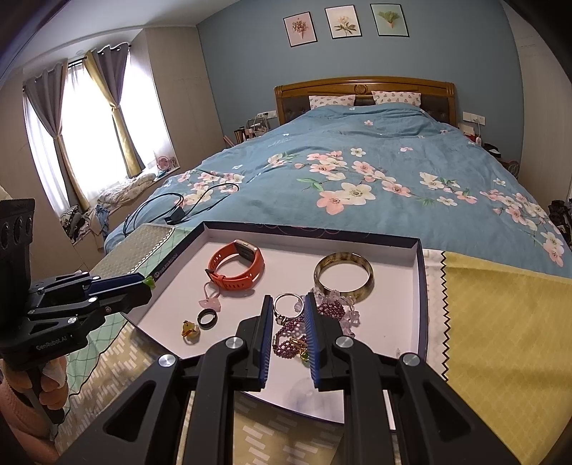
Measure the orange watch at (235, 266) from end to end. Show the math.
True size ≈ 6.1 cm
Endpoints: (221, 288), (250, 244)
Size in the image = sqrt((250 - 221)^2 + (288 - 244)^2) = 53 px
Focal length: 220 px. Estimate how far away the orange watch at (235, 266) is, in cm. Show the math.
Depth = focal length * true size / size in the image = 220 * 6.1 / 53 = 25.3 cm
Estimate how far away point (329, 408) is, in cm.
12.6
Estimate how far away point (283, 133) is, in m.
1.38
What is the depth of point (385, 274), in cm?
21.6
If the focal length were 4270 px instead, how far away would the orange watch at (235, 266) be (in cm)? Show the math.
Depth = focal length * true size / size in the image = 4270 * 6.1 / 53 = 491.5 cm
